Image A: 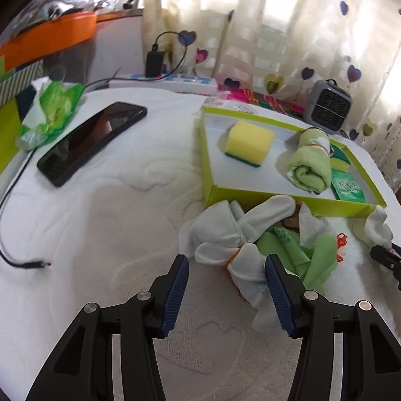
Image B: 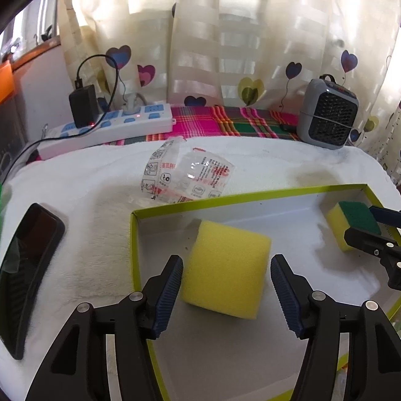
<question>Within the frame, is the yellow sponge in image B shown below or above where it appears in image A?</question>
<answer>below</answer>
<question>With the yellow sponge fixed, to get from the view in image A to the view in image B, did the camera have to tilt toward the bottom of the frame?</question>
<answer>no</answer>
